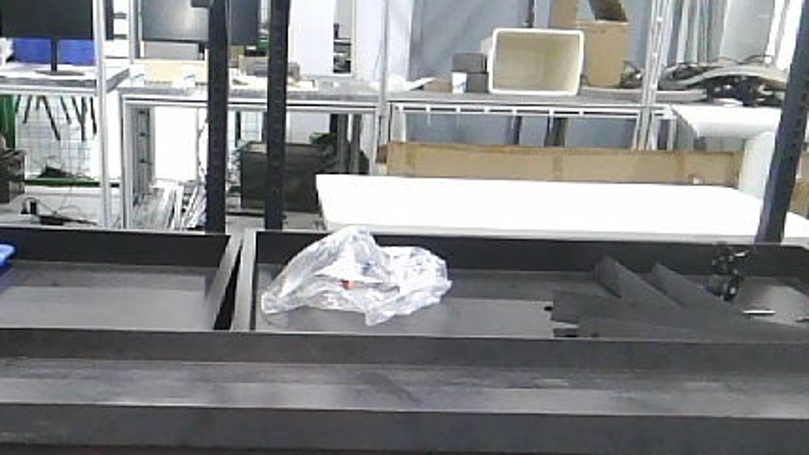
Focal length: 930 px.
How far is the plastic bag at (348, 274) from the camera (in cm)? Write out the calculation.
Physical size ≈ 26.9 cm
Edges: (284, 267), (448, 286)
Apparent size = √((448 - 284)² + (286 - 267)²) = 165 px
Depth = focal length · physical size / apparent size = 930 · 26.9 / 165 = 151.6 cm
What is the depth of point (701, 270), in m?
1.738
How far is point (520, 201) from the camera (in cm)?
211.9
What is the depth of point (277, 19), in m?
1.635
